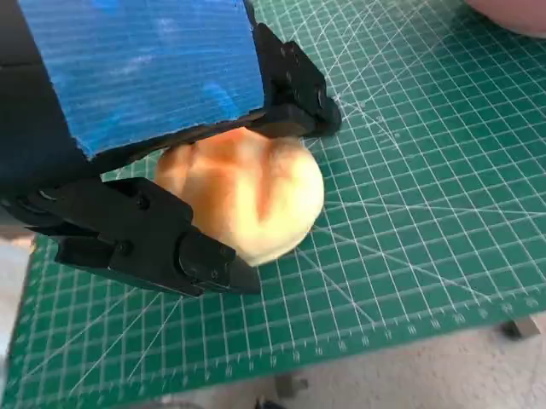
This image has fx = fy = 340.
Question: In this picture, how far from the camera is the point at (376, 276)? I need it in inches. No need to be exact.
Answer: About 6 in

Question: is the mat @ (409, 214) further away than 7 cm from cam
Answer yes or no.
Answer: Yes

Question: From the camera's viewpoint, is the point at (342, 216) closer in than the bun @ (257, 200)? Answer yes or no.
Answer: No

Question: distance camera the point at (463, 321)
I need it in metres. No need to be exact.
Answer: About 0.13 m

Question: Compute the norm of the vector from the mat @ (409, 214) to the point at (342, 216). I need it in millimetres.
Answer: About 32 mm

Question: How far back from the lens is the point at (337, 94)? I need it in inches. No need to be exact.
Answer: About 8 in

